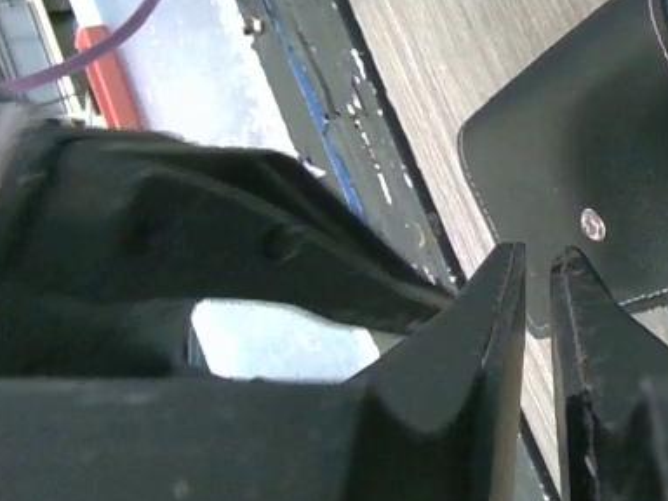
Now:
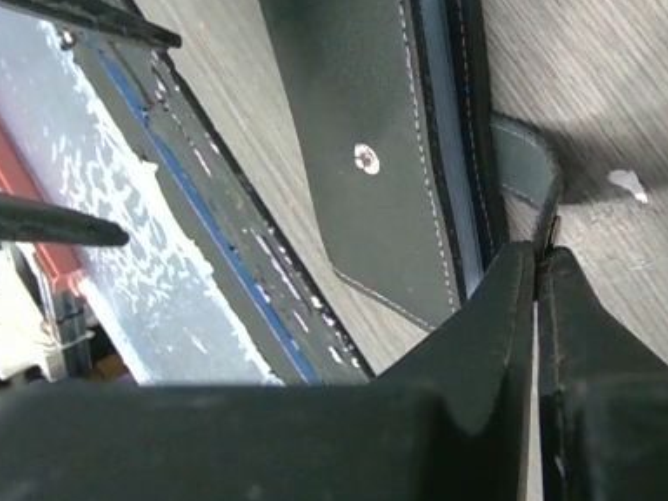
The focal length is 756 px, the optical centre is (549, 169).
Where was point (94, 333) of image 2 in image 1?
hidden
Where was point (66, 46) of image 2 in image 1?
[251, 32]
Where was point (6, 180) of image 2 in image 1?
[118, 122]
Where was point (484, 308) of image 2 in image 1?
on the gripper
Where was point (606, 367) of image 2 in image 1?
on the gripper
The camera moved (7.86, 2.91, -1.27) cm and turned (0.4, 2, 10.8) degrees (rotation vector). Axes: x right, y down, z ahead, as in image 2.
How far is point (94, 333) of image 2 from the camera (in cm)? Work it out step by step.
Match in image 1: hidden, so can't triangulate
Depth ~ 90.1 cm
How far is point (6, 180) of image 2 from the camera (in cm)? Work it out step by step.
Match in image 1: (118, 122)
Lens distortion: too large to triangulate
Depth ~ 68.0 cm
